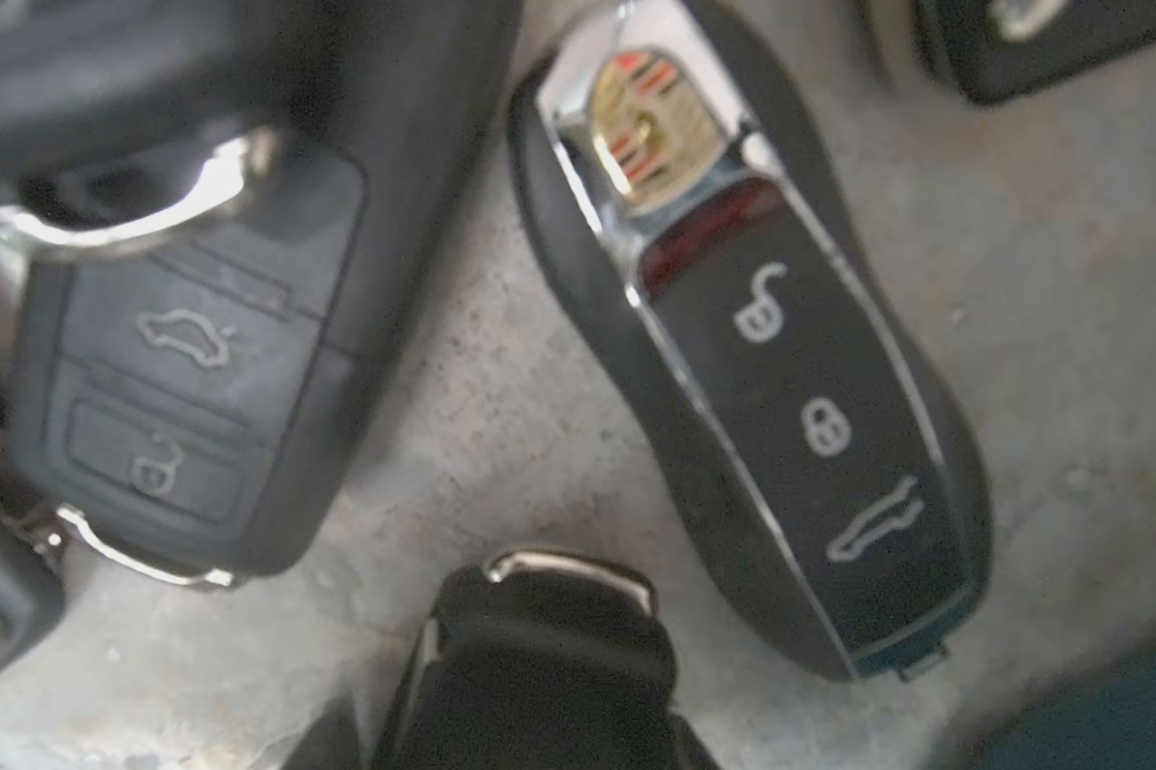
From the image, estimate how long the black car key near <688, 226> really is.

80 millimeters

